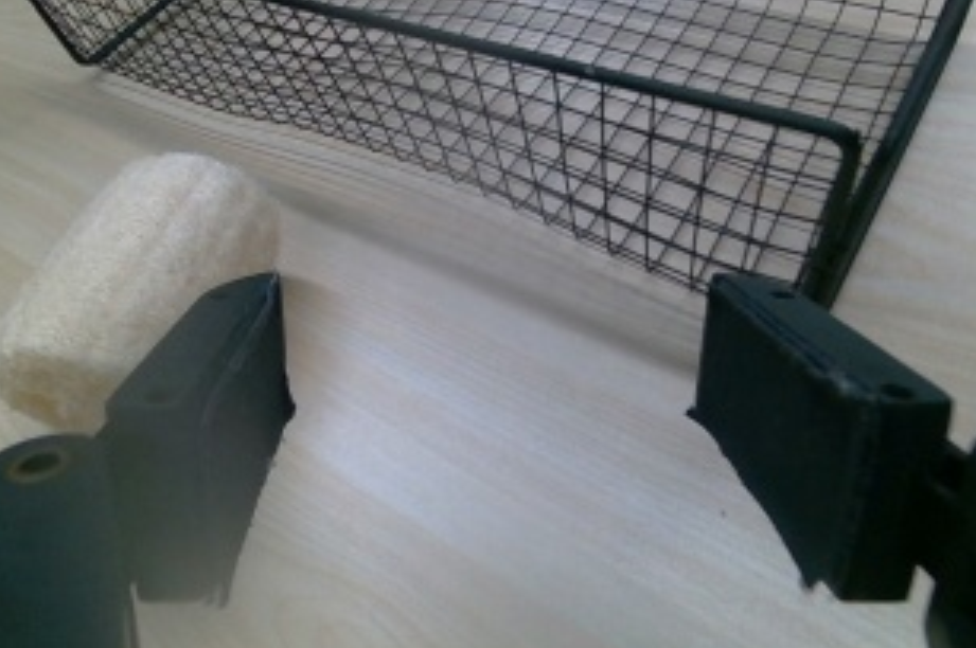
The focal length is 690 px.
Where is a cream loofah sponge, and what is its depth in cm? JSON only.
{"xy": [170, 236], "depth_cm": 19.3}
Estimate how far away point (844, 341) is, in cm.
7.7
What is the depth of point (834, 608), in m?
0.151
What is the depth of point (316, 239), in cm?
25.6
